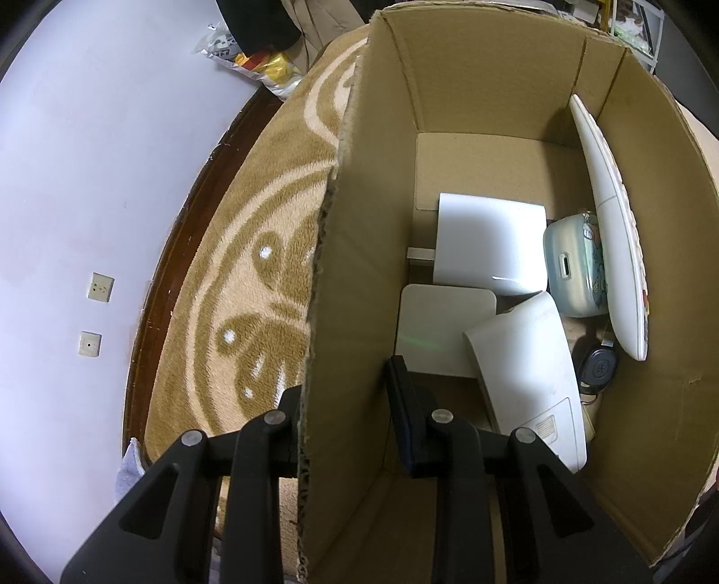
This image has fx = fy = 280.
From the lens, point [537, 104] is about 11.6 cm away.
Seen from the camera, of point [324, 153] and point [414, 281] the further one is point [324, 153].
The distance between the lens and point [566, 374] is 10.0 cm.
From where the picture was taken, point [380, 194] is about 9.9 cm away.
